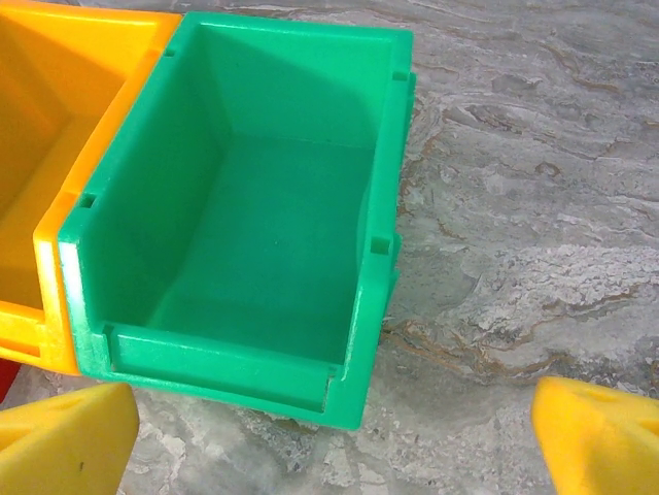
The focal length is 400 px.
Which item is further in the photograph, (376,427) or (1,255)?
(1,255)

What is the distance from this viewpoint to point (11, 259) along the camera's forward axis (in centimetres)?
22.8

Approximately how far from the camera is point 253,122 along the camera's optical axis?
25.7cm

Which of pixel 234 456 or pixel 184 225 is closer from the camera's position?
pixel 234 456

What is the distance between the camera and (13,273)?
0.224 m

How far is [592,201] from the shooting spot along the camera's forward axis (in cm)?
23.9

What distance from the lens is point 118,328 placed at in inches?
6.38

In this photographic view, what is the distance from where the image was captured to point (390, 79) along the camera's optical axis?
7.13 inches

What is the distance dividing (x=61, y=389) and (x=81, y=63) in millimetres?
188

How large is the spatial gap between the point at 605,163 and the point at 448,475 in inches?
8.29

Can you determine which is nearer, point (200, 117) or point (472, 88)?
point (200, 117)

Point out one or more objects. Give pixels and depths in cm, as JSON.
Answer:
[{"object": "green bin", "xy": [114, 237], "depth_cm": 16.2}, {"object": "orange-yellow bin", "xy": [41, 103], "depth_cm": 25.6}]

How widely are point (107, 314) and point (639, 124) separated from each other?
1.095 ft

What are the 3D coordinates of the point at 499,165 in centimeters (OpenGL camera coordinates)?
(10.7, 5.2, -25.4)

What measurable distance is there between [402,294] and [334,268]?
39mm

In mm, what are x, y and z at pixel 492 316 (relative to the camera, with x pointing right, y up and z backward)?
(84, -35, -207)

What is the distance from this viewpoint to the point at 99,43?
22.8 cm

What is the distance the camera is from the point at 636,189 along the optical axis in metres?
0.241
